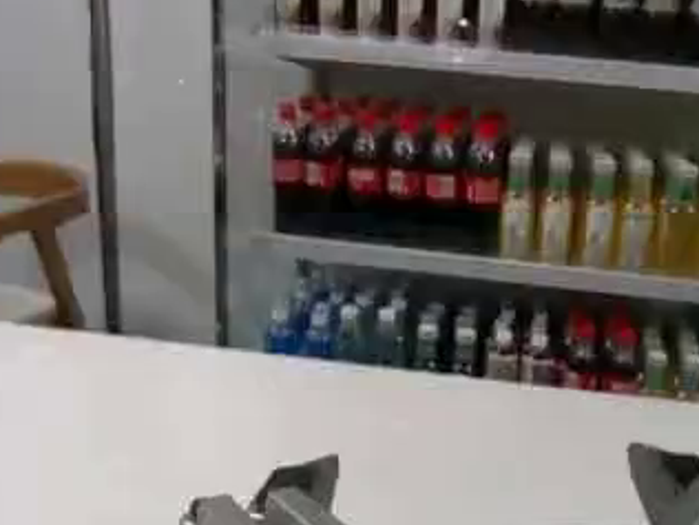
[request] i need the depth for the spot at pixel column 529, row 311
[reply] about 1.50 meters
[request] If you measured straight from the spot at pixel column 481, row 492 to the spot at pixel column 206, row 300 with a ruler, what would you get?
[reply] about 1.81 meters
[request] Check if the spot at pixel column 374, row 29 is closer to camera than the spot at pixel column 67, row 286.
[reply] yep
